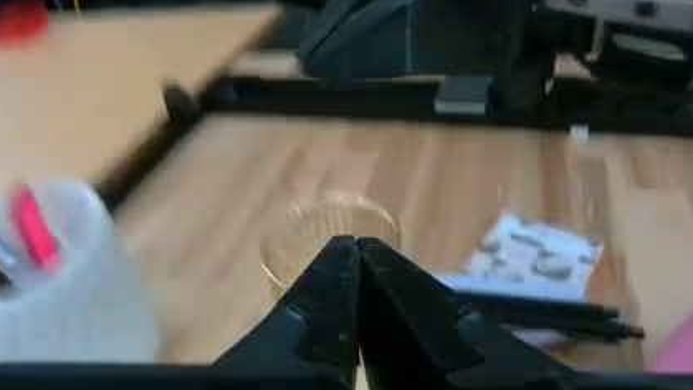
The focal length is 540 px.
Q: Is the spot at pixel (68, 149) or the spot at pixel (629, 326) the nearer one? Reply in plain English.
A: From the camera's viewpoint, the closer of the spot at pixel (68, 149) and the spot at pixel (629, 326) is the spot at pixel (629, 326).
Q: checking depth order, the spot at pixel (678, 116) or the spot at pixel (447, 266) nearer the camera? Reply in plain English.
A: Between the spot at pixel (678, 116) and the spot at pixel (447, 266), the lens is nearest to the spot at pixel (447, 266).
Q: From where this photo was taken, how far away is the spot at pixel (662, 223)? Reply in plain English.
A: The picture puts the spot at pixel (662, 223) at a depth of 0.431 meters.
Q: is the camera less than 0.9 meters away from the spot at pixel (171, 324)
Yes or no?
A: Yes.
Q: In this picture, how far from the camera is the spot at pixel (346, 351)? Reply in plain English.
A: Looking through the camera, the spot at pixel (346, 351) is about 0.063 meters away.
